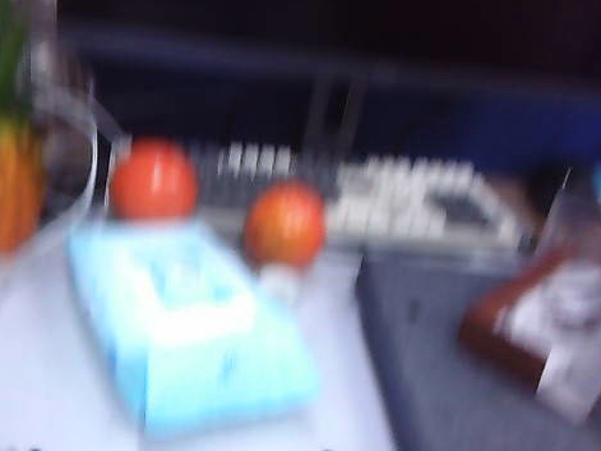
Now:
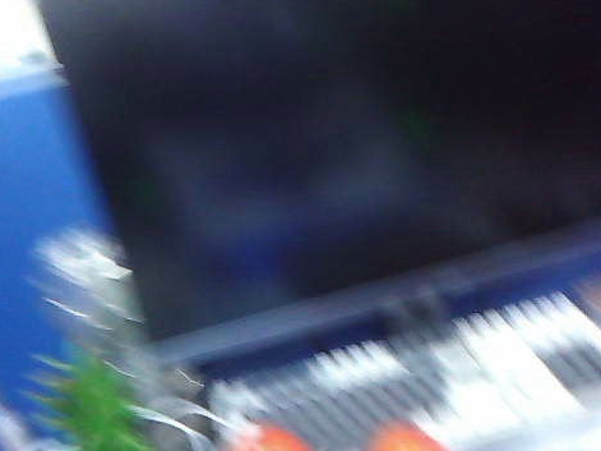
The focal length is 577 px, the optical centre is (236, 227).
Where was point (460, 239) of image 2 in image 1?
[407, 34]
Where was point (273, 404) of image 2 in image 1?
hidden
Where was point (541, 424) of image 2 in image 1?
[414, 239]
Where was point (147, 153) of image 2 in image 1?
out of view
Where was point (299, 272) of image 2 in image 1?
[247, 3]
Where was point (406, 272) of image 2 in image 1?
[347, 50]
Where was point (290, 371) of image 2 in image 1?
[195, 147]
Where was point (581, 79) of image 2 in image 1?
out of view
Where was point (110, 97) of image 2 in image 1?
out of view
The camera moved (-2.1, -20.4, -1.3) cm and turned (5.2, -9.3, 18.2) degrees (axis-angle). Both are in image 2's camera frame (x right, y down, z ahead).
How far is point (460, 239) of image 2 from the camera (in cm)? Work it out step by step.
In image 1: (407, 34)
Lens distortion: small
Corrected for the turn = (407, 34) rotated by (-5.2, 9.3, -18.2) degrees = (442, 22)
Parallax in y = 22 - 239 = -217 px
Pixels from centre = 22 - 227 = -205 px
Depth = (focal length · move down - pixels from centre · move ahead) / parallax = (577 · (-20.4) - (-205) · (-1.3)) / (-217) = (-11770.8 - 266.5) / (-217) = -12037.3 / (-217) = 55.5 cm
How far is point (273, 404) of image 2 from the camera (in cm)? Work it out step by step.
In image 1: hidden, so can't triangulate
Depth ≈ 65.9 cm
